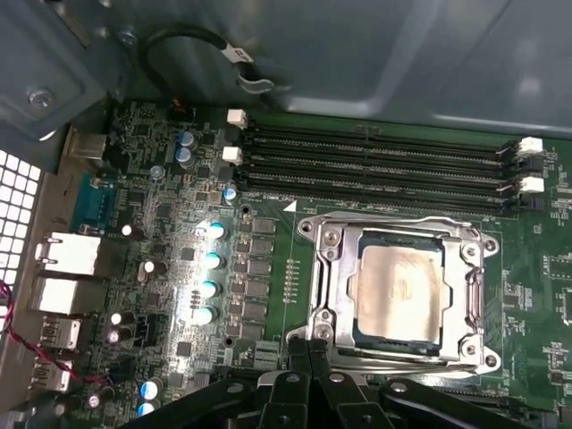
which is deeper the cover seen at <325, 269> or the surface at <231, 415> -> the cover seen at <325, 269>
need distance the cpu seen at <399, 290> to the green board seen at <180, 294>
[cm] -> 10.7 centimetres
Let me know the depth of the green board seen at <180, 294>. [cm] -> 17.6 centimetres
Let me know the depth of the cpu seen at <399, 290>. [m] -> 0.169 metres
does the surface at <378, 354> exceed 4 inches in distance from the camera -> yes
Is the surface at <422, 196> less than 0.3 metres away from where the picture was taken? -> yes
